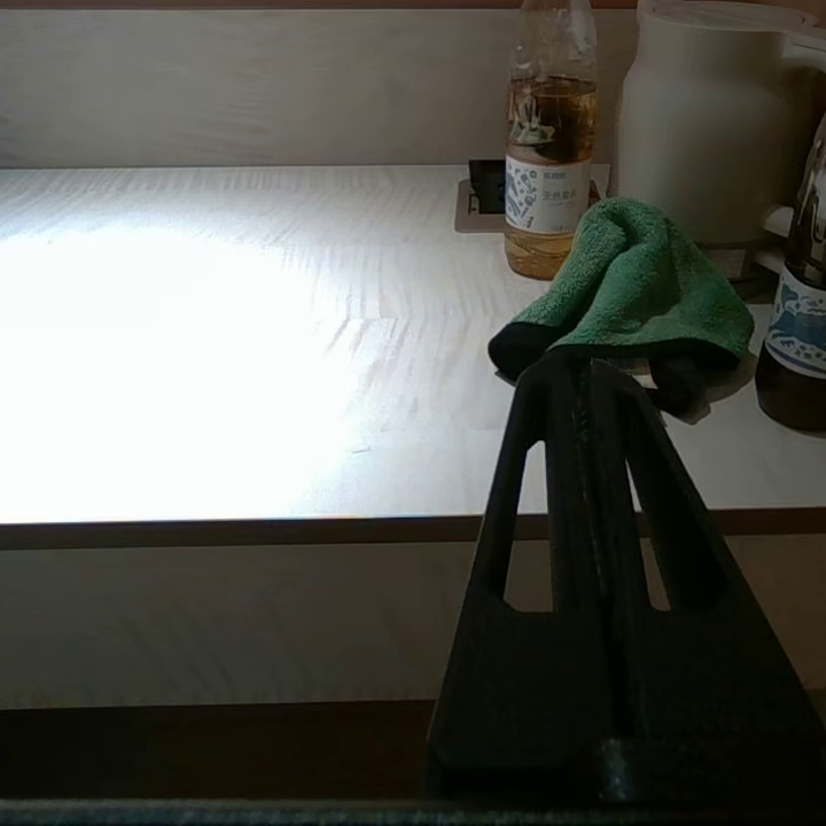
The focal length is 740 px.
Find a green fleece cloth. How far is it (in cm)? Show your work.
Pixel: (641, 302)
Opposite edges: (558, 275), (705, 385)
Apparent size = √((705 - 558)² + (385 - 275)²) = 184 px
Actual size ≈ 10.9 cm
Distance from the camera = focal length · actual size / apparent size = 740 · 10.9 / 184 = 43.8 cm
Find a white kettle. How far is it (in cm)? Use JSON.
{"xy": [718, 113], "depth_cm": 47.4}
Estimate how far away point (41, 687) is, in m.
0.441
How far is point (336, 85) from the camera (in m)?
0.725
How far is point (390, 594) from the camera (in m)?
0.406
